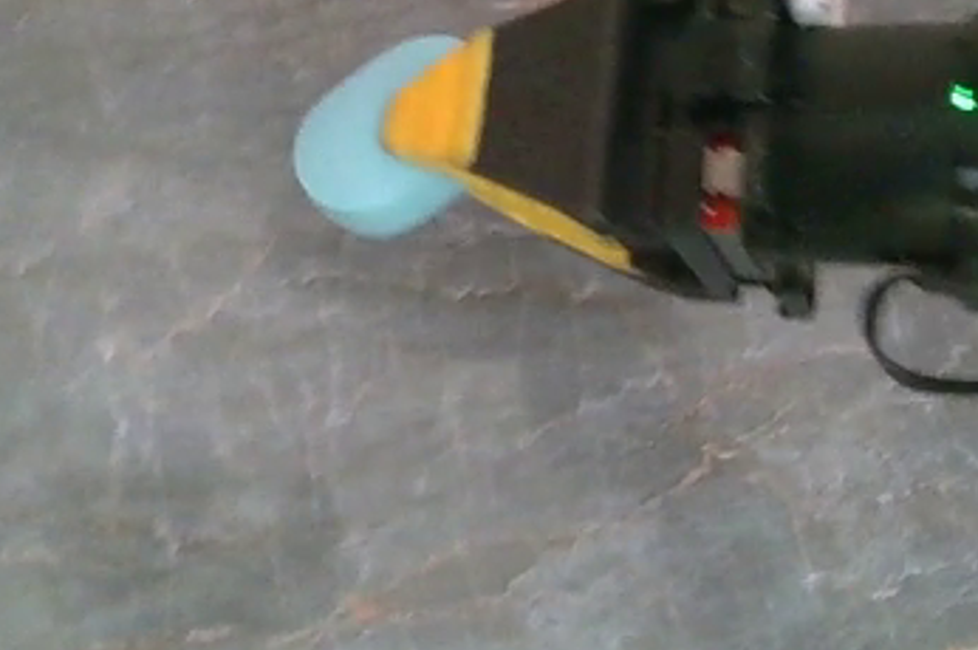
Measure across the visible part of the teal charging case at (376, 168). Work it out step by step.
Actual size ≈ 5.0 cm
Edge pixels: (375, 58), (378, 239)
Size in the image = sqrt((378 - 375)^2 + (239 - 58)^2) = 181 px
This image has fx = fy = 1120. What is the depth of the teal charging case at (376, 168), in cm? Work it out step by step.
Depth = focal length * actual size / size in the image = 1120 * 5.0 / 181 = 30.9 cm
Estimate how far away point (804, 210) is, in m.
0.24
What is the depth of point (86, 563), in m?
0.31
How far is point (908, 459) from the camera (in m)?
0.39
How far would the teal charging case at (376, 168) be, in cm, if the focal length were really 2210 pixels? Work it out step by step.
Depth = focal length * actual size / size in the image = 2210 * 5.0 / 181 = 61.0 cm
